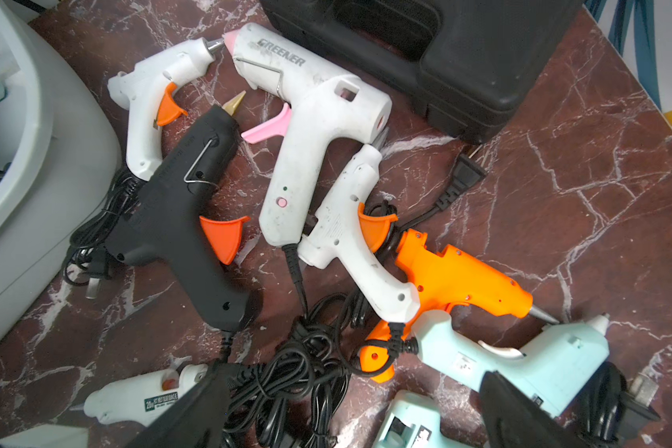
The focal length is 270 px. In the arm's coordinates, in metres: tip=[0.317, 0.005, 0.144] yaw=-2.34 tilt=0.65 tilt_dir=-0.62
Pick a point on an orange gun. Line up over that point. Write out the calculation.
Orange gun: pixel (454, 280)
Going straight down, the gripper lands at: (369, 333)
Gap right in the image ~ 0.064 m
Gap up in the image ~ 0.037 m
Image right, in the arm's axes = (cos(yaw), sin(yaw)) = (cos(-2.34), sin(-2.34)) = (-0.696, -0.718)
Image up, in the arm's axes = (-sin(yaw), cos(yaw)) = (0.718, -0.696)
Move = gap right * image right + gap up * image up = 0.064 * (-0.696, -0.718) + 0.037 * (0.718, -0.696) = (-0.018, -0.072) m
Target = tip + move = (0.317, 0.005) + (-0.018, -0.072) = (0.299, -0.067) m
Length of the move = sqrt((-0.018)**2 + (-0.072)**2) = 0.074 m
Lined up already (within 0.02 m)? 0.074 >= 0.02, so no
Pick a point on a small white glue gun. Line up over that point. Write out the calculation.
Small white glue gun: pixel (142, 90)
Going straight down, the gripper lands at: (369, 333)
Gap right in the image ~ -0.209 m
Gap up in the image ~ 0.199 m
Image right, in the arm's axes = (cos(yaw), sin(yaw)) = (cos(-2.34), sin(-2.34)) = (-0.696, -0.718)
Image up, in the arm's axes = (-sin(yaw), cos(yaw)) = (0.718, -0.696)
Move = gap right * image right + gap up * image up = -0.209 * (-0.696, -0.718) + 0.199 * (0.718, -0.696) = (0.288, 0.012) m
Target = tip + move = (0.317, 0.005) + (0.288, 0.012) = (0.605, 0.017) m
Length of the move = sqrt(0.288**2 + 0.012**2) = 0.288 m
Lined up already (within 0.02 m)? 0.288 >= 0.02, so no
